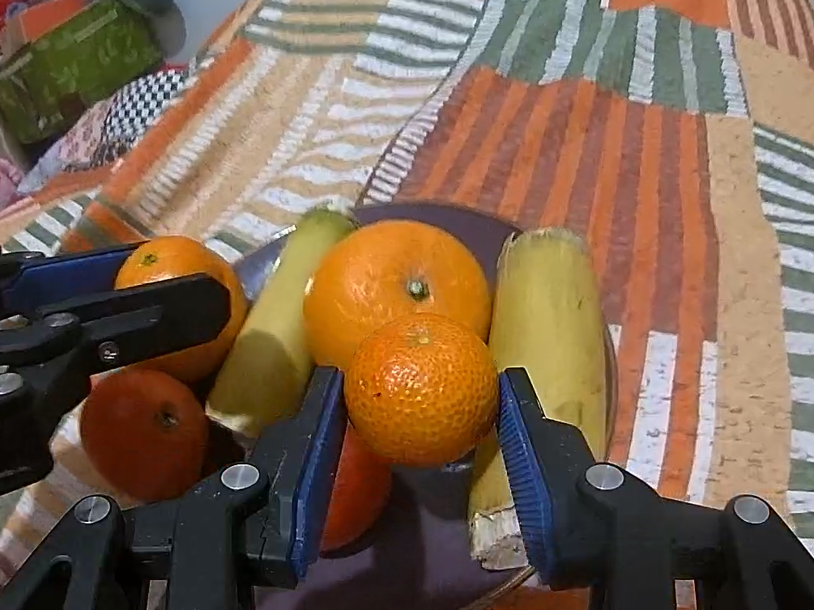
Prompt: Please tell me whether the patchwork striped bedspread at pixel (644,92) or the dark round plate is farther from the camera.
Response: I think the patchwork striped bedspread.

Prompt: Grasp planning: width of the small orange at pixel (419,381)?
Response: Approximately 3.3 cm.

Prompt: How far does the camera sit from the small orange at pixel (419,381)?
Response: Roughly 10.1 cm from the viewpoint.

